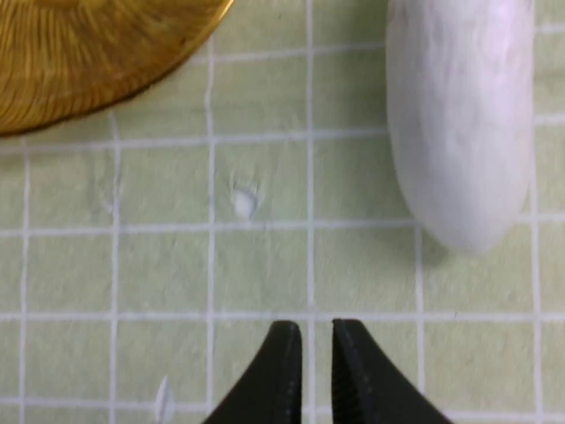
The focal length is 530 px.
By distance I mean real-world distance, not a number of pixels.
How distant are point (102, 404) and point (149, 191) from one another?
0.106m

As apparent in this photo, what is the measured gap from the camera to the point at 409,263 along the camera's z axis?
0.238m

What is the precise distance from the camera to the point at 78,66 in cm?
26.6

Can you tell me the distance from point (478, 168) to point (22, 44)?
0.766 ft

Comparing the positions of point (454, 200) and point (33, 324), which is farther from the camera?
point (33, 324)

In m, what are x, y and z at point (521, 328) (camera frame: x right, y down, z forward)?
(0.103, 0.050, 0.228)

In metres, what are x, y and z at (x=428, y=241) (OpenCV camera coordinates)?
(0.065, 0.013, 0.238)

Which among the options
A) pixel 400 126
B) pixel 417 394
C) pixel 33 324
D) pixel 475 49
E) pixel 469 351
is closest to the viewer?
pixel 417 394

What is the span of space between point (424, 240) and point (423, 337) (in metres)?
0.043

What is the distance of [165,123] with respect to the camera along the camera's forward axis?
0.267 m

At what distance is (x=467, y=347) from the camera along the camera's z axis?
9.10 inches

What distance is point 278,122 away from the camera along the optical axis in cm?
25.6

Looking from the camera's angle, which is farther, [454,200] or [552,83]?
[552,83]

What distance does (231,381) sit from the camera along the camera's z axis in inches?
9.82

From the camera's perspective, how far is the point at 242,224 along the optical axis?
25.5 centimetres

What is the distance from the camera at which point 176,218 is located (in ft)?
0.858

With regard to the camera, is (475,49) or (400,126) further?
(400,126)

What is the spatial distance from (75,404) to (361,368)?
0.711ft

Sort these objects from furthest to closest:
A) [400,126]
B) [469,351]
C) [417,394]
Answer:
[469,351] → [400,126] → [417,394]

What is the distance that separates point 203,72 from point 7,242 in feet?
0.435

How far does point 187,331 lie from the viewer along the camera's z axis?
0.255 metres

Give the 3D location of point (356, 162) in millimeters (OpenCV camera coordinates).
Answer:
(35, -23, 247)

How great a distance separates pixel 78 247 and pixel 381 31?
0.181 meters
